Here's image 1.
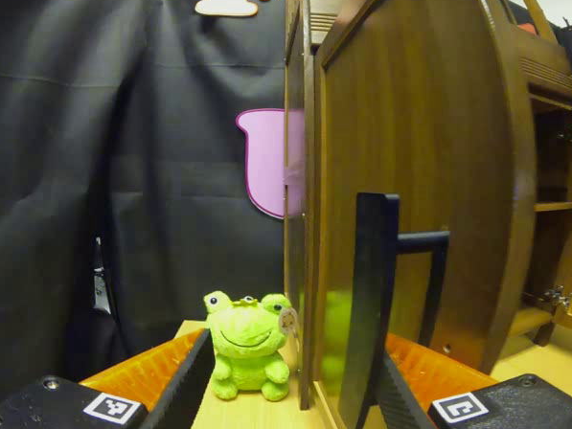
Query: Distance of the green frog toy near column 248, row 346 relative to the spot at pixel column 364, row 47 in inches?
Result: 18.1 inches
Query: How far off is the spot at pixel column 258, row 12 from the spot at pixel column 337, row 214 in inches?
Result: 27.5 inches
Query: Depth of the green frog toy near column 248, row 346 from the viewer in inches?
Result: 16.8 inches
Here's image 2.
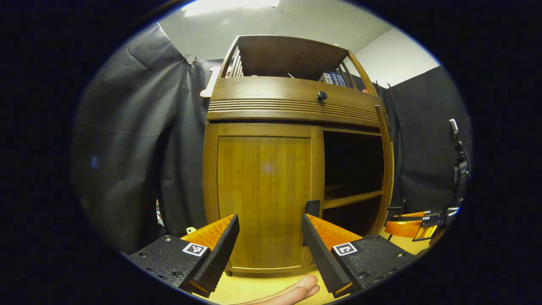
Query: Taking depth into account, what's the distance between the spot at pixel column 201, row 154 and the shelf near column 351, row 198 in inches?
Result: 27.4 inches
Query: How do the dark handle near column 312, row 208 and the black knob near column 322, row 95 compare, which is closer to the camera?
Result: The dark handle
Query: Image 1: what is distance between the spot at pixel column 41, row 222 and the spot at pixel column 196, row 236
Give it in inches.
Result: 15.7 inches
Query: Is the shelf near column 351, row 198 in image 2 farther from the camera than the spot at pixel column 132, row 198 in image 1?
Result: No
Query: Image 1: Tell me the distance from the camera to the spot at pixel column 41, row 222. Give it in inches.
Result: 14.2 inches
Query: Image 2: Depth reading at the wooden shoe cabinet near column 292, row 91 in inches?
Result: 11.8 inches
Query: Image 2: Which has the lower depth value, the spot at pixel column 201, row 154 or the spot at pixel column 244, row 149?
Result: The spot at pixel column 244, row 149
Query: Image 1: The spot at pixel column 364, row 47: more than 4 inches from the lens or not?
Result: Yes
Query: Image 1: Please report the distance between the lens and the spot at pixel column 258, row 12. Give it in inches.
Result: 25.1 inches
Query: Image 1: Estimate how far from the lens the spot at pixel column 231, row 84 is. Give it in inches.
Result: 26.7 inches
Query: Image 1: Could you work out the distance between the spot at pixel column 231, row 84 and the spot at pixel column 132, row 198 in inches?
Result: 15.2 inches
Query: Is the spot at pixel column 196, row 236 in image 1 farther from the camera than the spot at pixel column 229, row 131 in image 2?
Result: Yes
